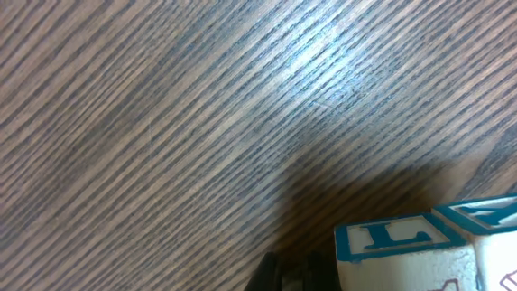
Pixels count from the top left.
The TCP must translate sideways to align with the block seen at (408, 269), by 3 centimetres right.
